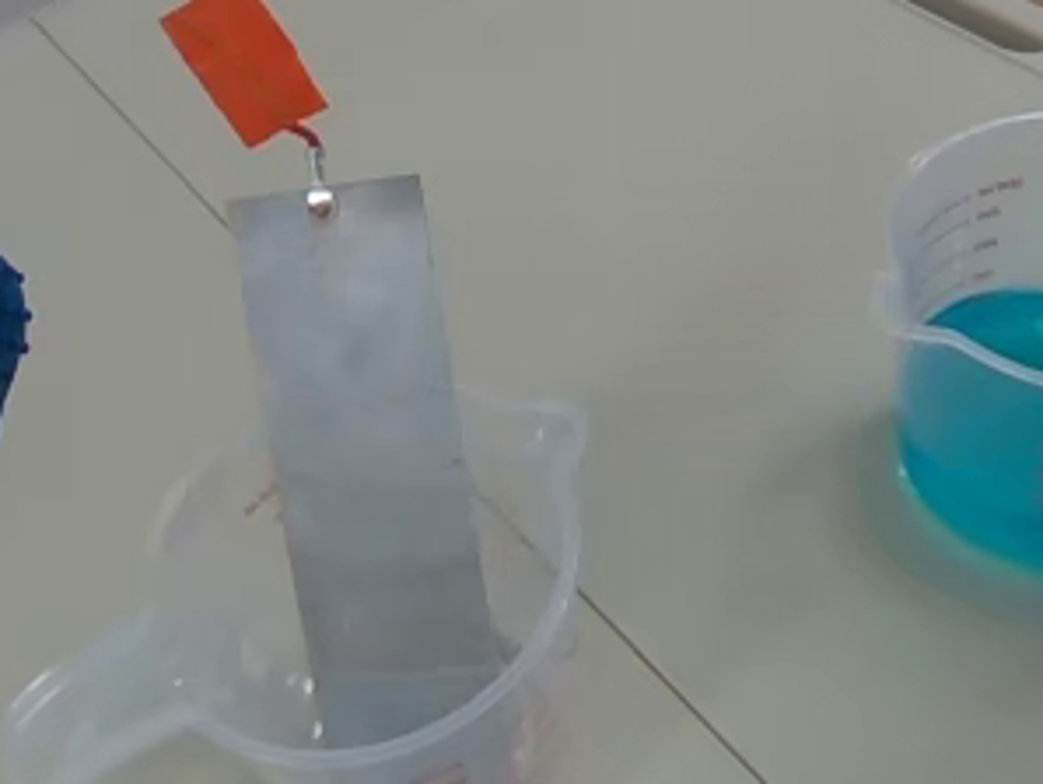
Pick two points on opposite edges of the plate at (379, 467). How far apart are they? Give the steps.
True size ~ 4.4 cm
Edges: (275, 477), (464, 442)
Apparent size = sqrt((464 - 275)**2 + (477 - 442)**2) = 192 px
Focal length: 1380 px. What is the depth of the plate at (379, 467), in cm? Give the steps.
Depth = focal length * true size / apparent size = 1380 * 4.4 / 192 = 31.6 cm
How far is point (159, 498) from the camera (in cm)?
41.7
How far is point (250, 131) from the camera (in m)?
0.30
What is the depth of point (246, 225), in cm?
31.0
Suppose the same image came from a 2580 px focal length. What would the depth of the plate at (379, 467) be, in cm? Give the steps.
Depth = focal length * true size / apparent size = 2580 * 4.4 / 192 = 59.1 cm
